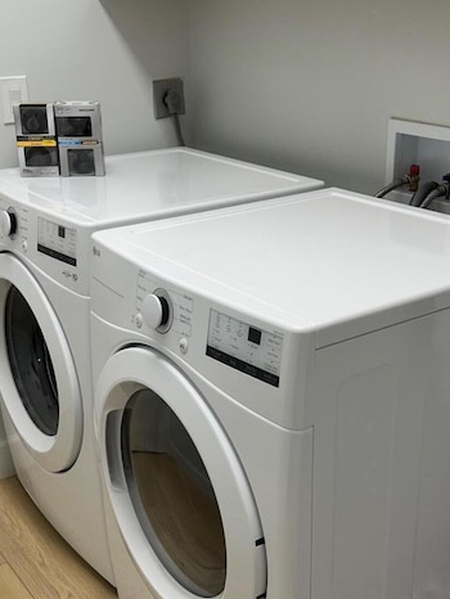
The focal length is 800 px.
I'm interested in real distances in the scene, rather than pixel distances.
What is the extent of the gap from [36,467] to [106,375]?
69cm

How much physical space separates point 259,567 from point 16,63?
1.48m

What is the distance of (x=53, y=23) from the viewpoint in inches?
83.6

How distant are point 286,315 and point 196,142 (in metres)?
1.51

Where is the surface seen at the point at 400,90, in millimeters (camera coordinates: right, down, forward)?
(382, -453, 1766)

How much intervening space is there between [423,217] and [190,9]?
3.80 ft

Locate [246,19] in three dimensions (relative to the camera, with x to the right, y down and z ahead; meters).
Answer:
(0.06, -0.73, 2.15)

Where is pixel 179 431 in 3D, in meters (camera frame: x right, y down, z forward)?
(-0.08, 0.23, 1.40)

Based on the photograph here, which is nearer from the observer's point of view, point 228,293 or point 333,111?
point 228,293

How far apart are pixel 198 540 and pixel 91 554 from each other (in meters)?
0.57

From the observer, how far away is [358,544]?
3.92 ft

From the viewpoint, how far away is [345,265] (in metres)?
1.29

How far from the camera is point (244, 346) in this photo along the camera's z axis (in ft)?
3.59

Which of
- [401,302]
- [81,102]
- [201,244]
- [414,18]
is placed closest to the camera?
[401,302]

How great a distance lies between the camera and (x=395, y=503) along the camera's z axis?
122 centimetres

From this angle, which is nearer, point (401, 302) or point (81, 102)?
point (401, 302)

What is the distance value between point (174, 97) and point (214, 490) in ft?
4.76

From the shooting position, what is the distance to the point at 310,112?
2.02 metres

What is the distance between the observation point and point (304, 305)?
1.10 meters

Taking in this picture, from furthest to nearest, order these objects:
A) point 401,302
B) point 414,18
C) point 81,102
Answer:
point 81,102 > point 414,18 > point 401,302

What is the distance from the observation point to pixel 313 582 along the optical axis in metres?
1.15

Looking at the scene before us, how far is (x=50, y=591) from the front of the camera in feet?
6.24

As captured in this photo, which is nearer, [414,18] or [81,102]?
[414,18]
